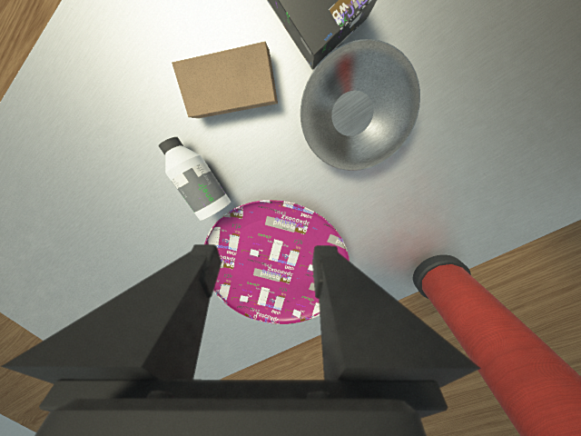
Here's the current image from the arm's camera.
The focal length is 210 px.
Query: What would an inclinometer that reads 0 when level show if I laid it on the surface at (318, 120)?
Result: About 36 deg.
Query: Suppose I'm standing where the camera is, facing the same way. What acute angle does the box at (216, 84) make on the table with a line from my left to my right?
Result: About 9 deg.
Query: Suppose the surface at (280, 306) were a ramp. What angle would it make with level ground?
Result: About 10 deg.
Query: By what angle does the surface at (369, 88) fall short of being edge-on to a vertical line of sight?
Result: About 58 deg.
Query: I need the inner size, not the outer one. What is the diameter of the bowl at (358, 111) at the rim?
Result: About 14.4cm.
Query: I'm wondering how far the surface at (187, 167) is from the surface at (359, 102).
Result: About 25.8cm.
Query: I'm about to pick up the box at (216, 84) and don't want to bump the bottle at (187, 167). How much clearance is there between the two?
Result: About 3.4cm.
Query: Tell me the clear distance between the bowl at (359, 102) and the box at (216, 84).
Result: About 3.6cm.
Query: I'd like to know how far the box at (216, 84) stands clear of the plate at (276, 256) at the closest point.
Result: About 13.4cm.
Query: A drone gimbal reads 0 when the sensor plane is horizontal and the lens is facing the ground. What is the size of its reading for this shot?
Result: About 23 deg.
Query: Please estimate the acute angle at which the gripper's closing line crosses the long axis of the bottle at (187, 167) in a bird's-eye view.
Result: About 61 deg.
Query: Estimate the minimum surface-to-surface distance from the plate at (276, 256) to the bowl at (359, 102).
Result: About 7.9cm.
